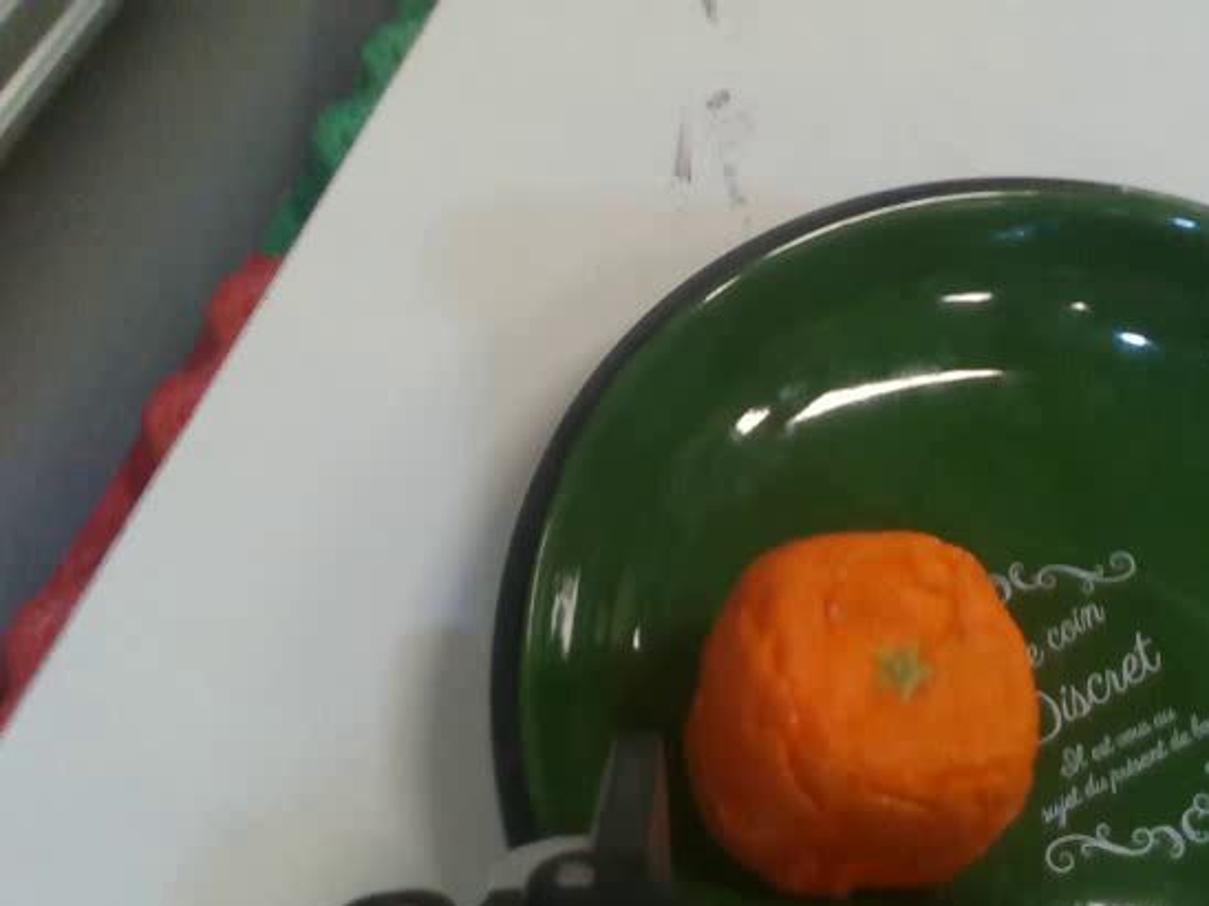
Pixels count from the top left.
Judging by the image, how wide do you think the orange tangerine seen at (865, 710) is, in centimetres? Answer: 6.1 centimetres
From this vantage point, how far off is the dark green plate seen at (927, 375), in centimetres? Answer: 29.5 centimetres
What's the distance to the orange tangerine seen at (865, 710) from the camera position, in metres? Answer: 0.216 metres
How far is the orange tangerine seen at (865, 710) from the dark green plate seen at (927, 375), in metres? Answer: 0.104 metres
